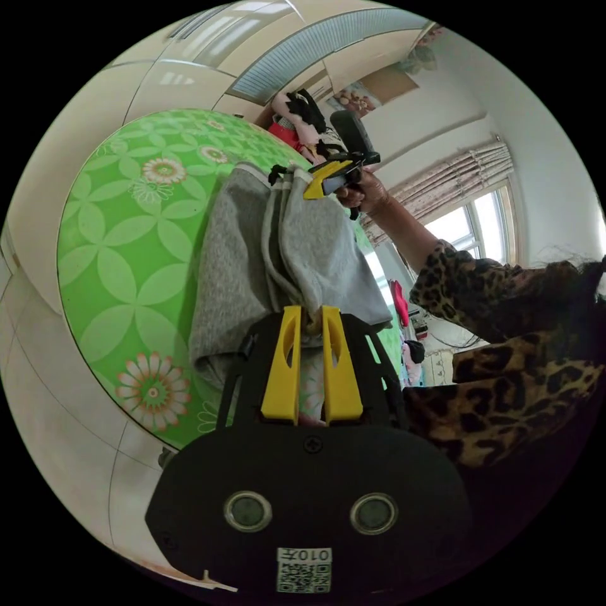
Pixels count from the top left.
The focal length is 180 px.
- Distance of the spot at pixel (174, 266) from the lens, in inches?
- 6.9 inches
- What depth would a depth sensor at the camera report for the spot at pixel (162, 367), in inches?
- 5.3 inches
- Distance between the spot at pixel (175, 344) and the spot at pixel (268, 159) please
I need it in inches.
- 25.5 inches
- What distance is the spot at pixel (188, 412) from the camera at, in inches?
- 5.4 inches
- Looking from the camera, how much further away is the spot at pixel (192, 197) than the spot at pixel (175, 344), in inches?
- 2.5 inches
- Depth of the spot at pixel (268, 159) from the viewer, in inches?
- 18.7 inches
